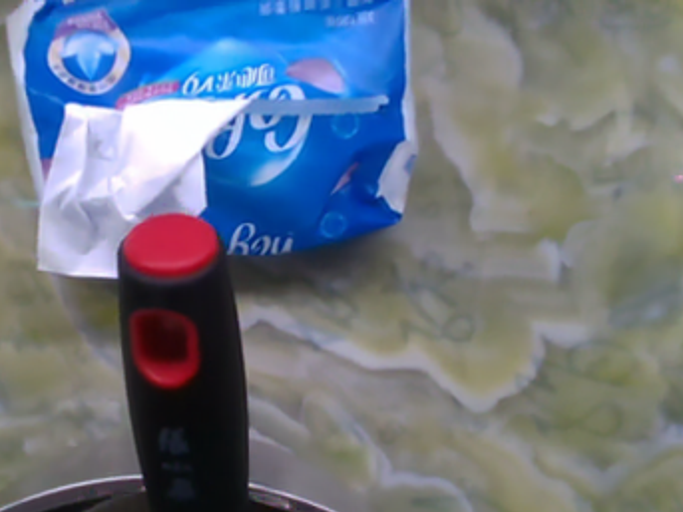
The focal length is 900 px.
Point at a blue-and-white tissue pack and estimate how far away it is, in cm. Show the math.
Location: (214, 108)
Opposite edges: (24, 138), (415, 138)
Size in the image = 415 − 24 = 391 px
Physical size ≈ 14.5 cm
Depth = focal length × physical size ÷ size in the image = 900 × 14.5 ÷ 391 = 33.4 cm
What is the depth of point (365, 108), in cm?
32.4
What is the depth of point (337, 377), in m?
0.390
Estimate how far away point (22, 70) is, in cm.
33.0
